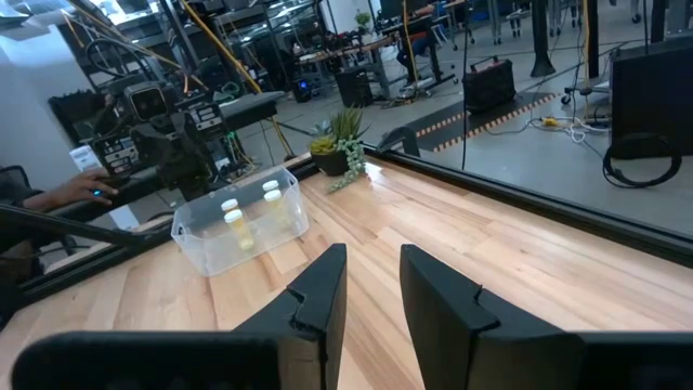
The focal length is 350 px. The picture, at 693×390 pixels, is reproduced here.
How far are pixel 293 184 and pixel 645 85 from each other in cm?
202.9

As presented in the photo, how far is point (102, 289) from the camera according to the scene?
23.08 inches

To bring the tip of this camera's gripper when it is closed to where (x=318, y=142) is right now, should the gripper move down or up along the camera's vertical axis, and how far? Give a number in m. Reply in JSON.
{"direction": "up", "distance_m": 0.132}

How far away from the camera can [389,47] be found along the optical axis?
173.46 inches

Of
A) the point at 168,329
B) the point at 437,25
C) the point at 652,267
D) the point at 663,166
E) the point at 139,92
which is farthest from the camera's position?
the point at 437,25

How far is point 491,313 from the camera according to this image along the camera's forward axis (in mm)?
65

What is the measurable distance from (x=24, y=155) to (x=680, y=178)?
224.18 inches

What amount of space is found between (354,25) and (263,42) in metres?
1.12

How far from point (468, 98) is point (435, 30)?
6.777 ft

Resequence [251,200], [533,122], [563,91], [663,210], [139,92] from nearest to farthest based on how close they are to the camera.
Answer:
[139,92] < [251,200] < [663,210] < [533,122] < [563,91]

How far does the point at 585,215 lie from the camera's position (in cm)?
37.0

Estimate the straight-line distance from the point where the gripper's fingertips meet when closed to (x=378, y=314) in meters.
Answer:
0.26

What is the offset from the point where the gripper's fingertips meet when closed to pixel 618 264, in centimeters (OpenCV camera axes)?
(23.9, 4.2, 20.8)

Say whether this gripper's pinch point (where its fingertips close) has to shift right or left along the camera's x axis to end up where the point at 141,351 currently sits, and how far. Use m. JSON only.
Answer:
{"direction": "left", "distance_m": 0.031}

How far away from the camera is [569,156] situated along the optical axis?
2.17m

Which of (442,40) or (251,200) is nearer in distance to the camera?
(251,200)

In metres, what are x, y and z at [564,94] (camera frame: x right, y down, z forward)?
(1.942, -0.911, 3.079)

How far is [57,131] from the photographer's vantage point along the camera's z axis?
161.77 inches

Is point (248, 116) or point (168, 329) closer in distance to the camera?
point (168, 329)

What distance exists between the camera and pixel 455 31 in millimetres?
4953

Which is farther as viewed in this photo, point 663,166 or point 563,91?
point 563,91

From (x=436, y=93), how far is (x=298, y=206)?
4286 millimetres

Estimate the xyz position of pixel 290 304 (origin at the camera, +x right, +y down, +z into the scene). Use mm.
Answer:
(-10, 21, 68)

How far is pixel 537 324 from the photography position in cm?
6.1

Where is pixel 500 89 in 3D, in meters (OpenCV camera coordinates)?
(1.507, -1.047, 3.375)

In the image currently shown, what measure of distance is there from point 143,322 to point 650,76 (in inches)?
89.10

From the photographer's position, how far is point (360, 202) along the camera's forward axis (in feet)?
1.96
